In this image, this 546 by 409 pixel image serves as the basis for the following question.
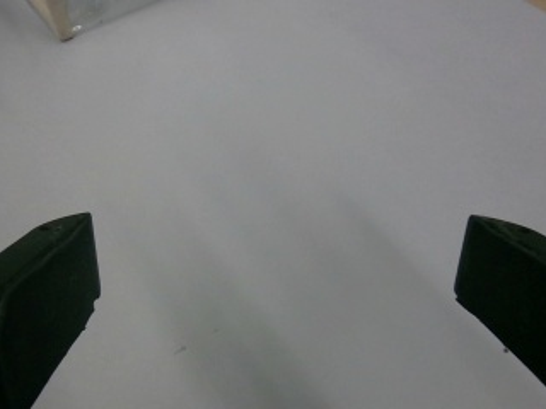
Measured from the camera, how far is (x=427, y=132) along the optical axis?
254 millimetres

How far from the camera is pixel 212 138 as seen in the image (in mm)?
239

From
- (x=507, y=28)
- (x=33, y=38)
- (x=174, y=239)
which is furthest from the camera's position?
(x=507, y=28)

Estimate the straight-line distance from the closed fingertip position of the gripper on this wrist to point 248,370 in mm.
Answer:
99

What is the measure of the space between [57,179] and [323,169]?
0.538 feet

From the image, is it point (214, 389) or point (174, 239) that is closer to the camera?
point (214, 389)

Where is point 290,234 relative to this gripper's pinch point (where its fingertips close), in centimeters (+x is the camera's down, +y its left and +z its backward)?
(1.1, -1.0, -9.9)

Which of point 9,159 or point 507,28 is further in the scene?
point 507,28

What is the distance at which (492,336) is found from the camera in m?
0.20

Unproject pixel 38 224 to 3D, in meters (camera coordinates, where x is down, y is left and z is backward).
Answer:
(0.011, 0.134, -0.202)

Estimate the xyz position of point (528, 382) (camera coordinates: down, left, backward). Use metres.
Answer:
(0.085, -0.121, -0.186)

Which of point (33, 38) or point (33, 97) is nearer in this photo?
point (33, 97)

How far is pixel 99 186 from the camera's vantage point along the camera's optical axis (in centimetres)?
21.7

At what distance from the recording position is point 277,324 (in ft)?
0.62

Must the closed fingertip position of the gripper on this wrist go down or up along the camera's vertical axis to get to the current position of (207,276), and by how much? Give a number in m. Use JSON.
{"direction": "down", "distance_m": 0.032}

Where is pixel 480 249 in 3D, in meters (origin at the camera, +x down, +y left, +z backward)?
(0.010, -0.047, -0.088)

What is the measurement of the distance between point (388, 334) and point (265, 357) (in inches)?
2.48

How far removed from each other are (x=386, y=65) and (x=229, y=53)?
0.385ft

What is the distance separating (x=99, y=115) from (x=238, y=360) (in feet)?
0.59

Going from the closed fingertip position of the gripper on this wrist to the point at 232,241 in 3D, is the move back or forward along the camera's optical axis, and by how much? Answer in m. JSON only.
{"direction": "forward", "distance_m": 0.095}

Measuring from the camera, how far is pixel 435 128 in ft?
0.84

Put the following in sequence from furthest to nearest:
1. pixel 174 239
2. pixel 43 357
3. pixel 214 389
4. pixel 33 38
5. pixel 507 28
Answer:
pixel 507 28 > pixel 33 38 > pixel 174 239 > pixel 214 389 > pixel 43 357

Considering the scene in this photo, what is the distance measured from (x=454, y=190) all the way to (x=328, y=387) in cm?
14.0

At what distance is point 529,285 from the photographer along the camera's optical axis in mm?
76

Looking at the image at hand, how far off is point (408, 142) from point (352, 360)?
0.468 ft

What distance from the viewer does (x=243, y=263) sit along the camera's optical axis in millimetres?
202

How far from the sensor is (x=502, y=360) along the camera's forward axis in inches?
7.48
